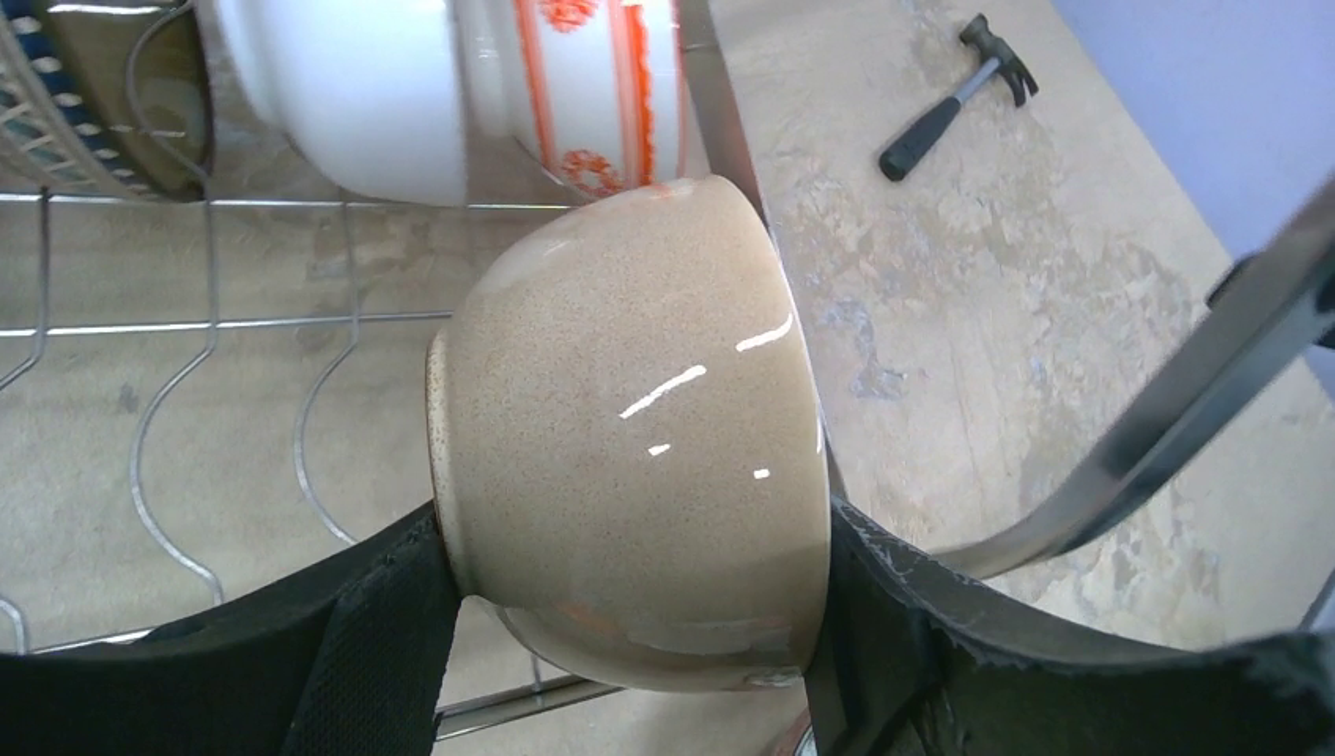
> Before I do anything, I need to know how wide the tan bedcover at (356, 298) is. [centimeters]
Not in this picture.
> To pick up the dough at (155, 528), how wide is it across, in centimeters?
Not in the image.
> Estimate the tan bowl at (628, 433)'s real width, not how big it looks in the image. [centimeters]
6.2 centimetres.
